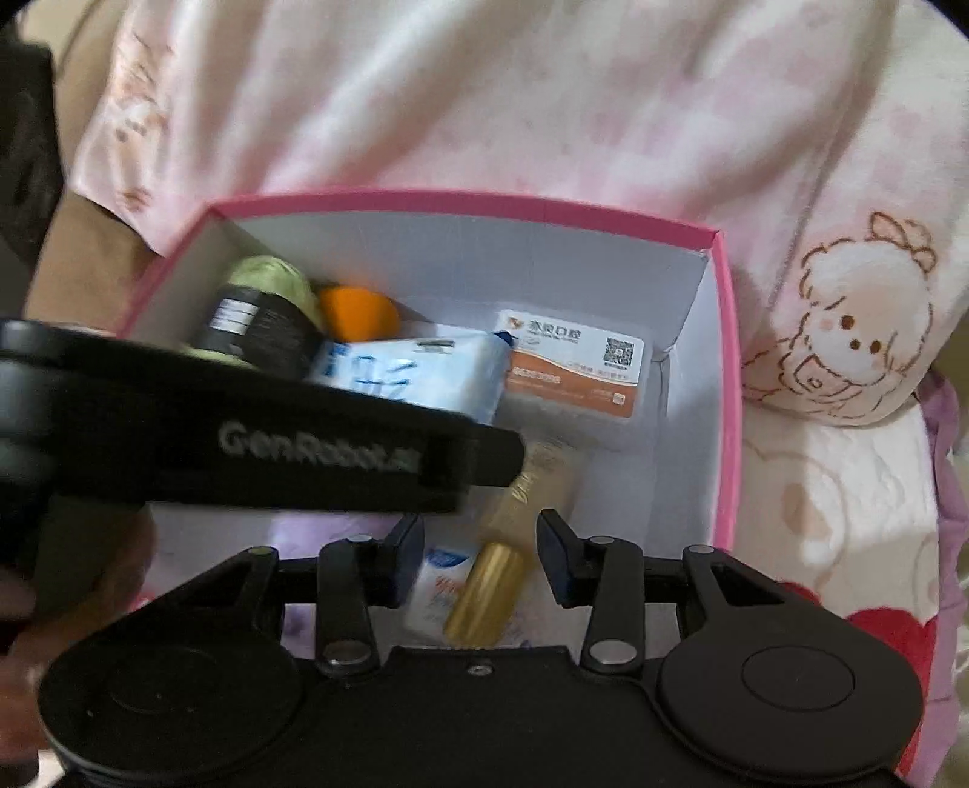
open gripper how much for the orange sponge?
Roughly 0.045 m.
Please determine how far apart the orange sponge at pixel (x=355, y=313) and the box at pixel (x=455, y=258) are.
~0.068 m
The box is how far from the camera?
Its depth is about 0.222 m.
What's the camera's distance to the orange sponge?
About 0.247 m.
